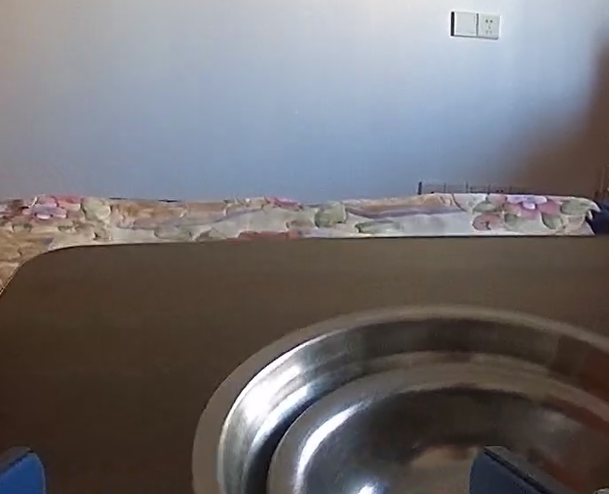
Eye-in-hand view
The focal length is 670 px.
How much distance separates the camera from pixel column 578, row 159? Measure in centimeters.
Around 222.4 cm.

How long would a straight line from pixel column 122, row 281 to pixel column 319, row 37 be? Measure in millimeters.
I'd say 1739 mm.

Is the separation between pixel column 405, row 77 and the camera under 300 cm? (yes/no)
yes

